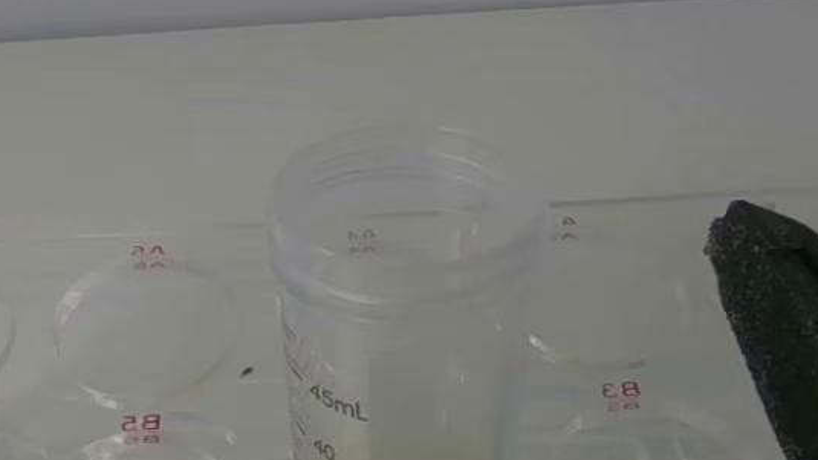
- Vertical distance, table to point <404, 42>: 0.0 centimeters
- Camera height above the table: 19.9 centimeters
